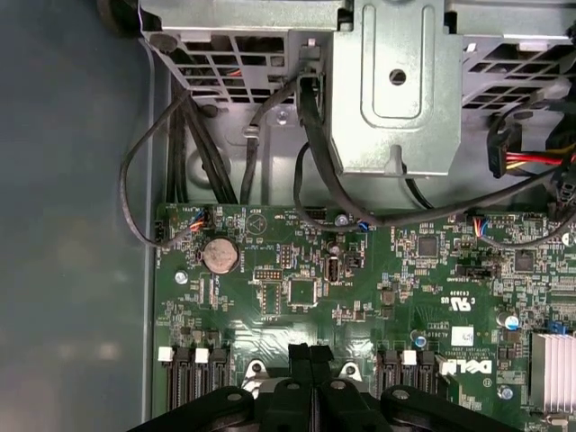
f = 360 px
1. Let's figure out how wide the coin battery located at 220,256 is. (in mm) Roughly is fine. Return JSON.
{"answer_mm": 20}
2. Is it the motherboard located at 360,288 or the grey metal bracket located at 396,90 that's closer to the camera? Return JSON.
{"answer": "grey metal bracket"}
